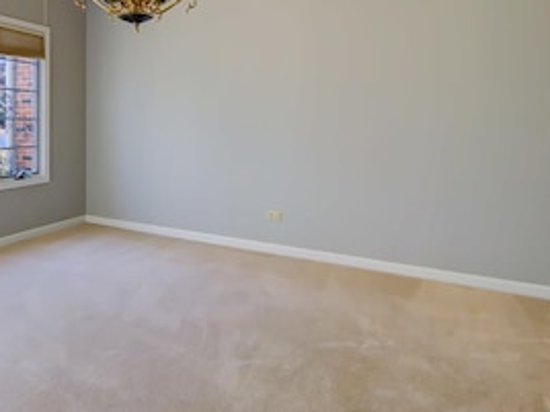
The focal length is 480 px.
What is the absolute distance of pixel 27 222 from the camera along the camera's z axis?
494 cm

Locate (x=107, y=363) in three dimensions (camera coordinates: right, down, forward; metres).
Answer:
(-0.98, 0.88, 2.75)

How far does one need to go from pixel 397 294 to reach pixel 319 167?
1297 millimetres

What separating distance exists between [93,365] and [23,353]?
1.47 feet

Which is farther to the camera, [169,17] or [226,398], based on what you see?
[169,17]

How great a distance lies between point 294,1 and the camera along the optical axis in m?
4.62

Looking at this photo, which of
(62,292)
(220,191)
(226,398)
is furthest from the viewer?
(220,191)

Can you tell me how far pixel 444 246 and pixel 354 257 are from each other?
745 millimetres

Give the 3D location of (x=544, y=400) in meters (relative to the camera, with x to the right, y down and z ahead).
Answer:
(1.23, 0.90, 2.96)

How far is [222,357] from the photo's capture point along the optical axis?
2.99 m

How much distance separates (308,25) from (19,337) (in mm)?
3654

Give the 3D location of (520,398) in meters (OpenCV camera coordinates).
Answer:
(1.12, 0.90, 2.94)

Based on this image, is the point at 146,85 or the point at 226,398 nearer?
the point at 226,398

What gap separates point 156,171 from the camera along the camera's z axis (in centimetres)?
539

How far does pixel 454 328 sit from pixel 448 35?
7.68 feet

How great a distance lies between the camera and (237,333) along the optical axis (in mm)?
3322

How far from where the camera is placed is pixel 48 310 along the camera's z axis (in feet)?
10.9

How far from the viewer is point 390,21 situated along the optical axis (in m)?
4.44

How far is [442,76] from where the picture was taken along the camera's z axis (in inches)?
174

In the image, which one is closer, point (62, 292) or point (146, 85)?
point (62, 292)

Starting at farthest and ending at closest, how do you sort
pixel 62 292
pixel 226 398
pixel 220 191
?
pixel 220 191 → pixel 62 292 → pixel 226 398

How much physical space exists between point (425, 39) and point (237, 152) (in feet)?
6.61

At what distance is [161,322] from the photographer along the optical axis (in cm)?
334
